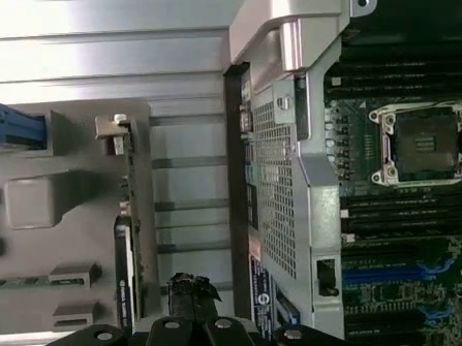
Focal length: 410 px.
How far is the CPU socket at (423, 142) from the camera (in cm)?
36.6
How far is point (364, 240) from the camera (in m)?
0.362
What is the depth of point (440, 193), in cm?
36.7
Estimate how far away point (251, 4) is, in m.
0.245
